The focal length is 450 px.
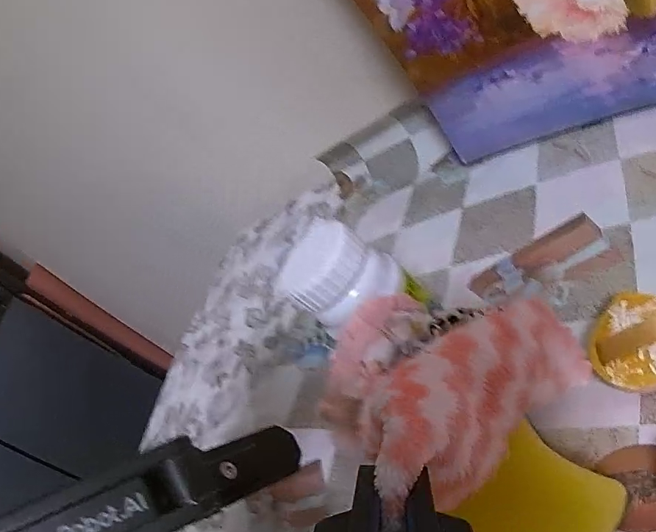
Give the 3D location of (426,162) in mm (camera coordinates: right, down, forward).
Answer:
(96, -107, 440)

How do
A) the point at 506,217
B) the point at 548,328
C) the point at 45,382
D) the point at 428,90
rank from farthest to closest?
the point at 45,382, the point at 428,90, the point at 506,217, the point at 548,328

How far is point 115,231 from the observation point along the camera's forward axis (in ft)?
3.112

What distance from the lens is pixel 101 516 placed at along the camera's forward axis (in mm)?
77

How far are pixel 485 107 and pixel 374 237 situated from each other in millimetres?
158

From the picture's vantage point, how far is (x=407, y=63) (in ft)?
1.147

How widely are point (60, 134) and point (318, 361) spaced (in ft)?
2.275

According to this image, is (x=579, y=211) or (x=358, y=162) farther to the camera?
(x=358, y=162)

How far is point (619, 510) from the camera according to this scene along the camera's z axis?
13.1cm

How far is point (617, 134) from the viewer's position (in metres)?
0.270

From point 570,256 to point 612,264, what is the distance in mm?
30

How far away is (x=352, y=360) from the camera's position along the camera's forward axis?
8.72 inches

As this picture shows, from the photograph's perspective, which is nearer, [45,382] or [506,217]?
[506,217]

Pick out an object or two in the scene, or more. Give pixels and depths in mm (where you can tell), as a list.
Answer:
- yellow sponge [533,503]
- orange-and-white fleecy cloth [452,400]: 137 mm

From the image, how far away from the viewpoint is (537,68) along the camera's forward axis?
0.967 ft

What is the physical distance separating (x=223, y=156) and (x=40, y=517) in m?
0.636

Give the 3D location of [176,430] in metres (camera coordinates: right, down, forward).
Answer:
(-0.195, 0.196, 0.515)

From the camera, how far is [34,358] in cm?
116.6
